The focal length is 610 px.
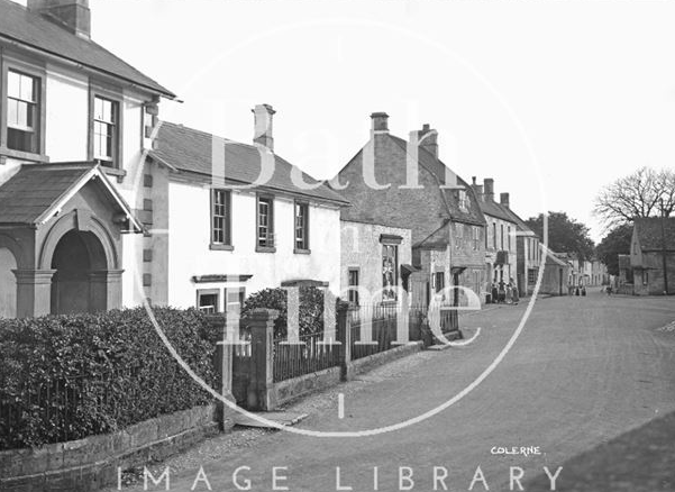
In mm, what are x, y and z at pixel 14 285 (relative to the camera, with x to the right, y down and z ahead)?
(-3854, 475, 7284)

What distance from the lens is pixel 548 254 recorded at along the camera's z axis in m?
8.11

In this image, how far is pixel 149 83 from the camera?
8.50 meters

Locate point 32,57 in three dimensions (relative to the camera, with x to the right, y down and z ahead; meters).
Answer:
(-3.76, -2.31, 7.52)

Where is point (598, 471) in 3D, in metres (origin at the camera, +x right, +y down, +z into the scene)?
(2.51, 2.17, 5.88)

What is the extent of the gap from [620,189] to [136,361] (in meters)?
5.76

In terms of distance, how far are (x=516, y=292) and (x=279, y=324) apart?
504cm

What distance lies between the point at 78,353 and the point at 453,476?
13.1 ft

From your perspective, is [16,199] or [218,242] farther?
[218,242]

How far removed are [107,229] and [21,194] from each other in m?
1.65

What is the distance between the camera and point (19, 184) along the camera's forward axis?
7165 mm

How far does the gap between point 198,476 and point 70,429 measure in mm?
1417

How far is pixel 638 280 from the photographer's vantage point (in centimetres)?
860

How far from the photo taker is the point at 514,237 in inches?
425

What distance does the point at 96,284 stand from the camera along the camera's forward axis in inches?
346

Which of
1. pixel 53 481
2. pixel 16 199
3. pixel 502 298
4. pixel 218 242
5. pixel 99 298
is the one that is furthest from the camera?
pixel 218 242

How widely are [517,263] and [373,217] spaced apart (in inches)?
612

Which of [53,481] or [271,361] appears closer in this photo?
[53,481]

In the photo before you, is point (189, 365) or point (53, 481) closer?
point (53, 481)

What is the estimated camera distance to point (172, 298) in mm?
11493

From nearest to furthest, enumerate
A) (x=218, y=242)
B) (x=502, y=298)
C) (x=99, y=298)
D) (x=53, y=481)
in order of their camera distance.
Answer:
1. (x=53, y=481)
2. (x=99, y=298)
3. (x=502, y=298)
4. (x=218, y=242)

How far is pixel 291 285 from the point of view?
15.7 meters

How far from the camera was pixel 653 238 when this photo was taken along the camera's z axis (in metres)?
6.68
